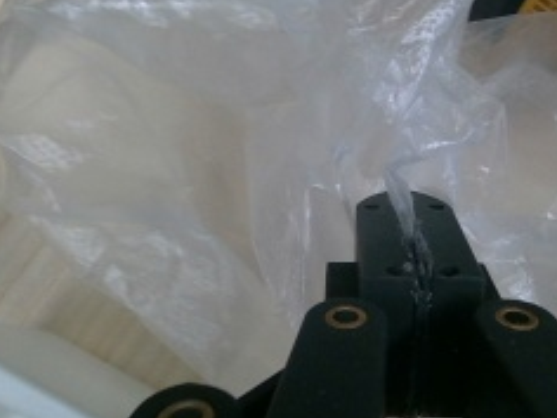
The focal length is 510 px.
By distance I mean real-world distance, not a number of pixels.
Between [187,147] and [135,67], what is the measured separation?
3.4 cm

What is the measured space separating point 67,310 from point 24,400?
89mm

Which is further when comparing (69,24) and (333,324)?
(69,24)

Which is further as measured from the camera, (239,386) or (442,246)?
(239,386)

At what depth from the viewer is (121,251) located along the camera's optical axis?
0.174 metres

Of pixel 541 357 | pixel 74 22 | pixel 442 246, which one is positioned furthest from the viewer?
pixel 74 22

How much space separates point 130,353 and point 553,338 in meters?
0.138

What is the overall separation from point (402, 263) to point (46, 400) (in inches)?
2.45

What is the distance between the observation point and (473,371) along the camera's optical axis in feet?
0.235

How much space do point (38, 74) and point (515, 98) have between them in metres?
0.162

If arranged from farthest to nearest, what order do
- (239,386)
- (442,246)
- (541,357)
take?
(239,386) → (442,246) → (541,357)

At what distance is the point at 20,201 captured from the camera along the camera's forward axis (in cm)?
18.2

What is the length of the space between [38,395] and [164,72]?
12.0 cm

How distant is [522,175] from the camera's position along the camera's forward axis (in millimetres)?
154

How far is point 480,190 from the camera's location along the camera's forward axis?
148 millimetres

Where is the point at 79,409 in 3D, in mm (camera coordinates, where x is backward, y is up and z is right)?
(-90, -33, -32)

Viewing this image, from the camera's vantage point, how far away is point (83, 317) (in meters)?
0.174

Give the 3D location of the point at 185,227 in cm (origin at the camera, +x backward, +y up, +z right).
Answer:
(-17.2, -0.6, -2.9)

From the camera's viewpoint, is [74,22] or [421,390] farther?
[74,22]

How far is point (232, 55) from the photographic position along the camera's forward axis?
0.579ft

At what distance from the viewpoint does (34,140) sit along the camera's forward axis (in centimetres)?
18.3

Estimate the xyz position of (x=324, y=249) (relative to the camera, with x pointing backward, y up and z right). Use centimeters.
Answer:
(-14.2, -1.1, 1.3)

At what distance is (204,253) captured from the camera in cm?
16.9
